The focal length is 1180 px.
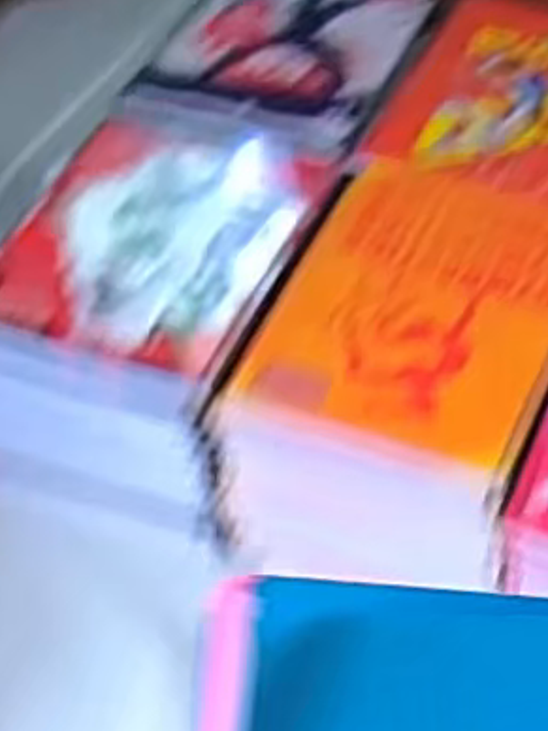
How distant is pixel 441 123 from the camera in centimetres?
74.2

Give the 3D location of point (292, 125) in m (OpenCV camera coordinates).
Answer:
(0.013, -0.142, 0.749)

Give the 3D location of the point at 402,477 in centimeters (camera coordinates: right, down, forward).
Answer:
(6.3, 5.5, 57.9)

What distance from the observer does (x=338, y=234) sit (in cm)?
66.9

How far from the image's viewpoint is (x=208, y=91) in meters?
0.773

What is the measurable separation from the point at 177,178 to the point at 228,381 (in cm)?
16.5

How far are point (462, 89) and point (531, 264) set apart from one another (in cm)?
16.5

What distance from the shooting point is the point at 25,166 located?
92.5cm

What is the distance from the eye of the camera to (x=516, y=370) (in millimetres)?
597

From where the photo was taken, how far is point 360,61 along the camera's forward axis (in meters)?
0.787

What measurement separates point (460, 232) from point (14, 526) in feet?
0.982

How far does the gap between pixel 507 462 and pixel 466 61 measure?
13.00 inches

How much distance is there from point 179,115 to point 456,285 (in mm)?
223

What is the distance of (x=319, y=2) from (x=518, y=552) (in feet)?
1.482

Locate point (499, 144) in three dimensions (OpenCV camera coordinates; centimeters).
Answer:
(13.6, -12.9, 72.4)

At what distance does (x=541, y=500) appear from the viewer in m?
0.541

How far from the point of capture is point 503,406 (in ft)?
1.907

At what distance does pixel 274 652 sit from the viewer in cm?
25.3
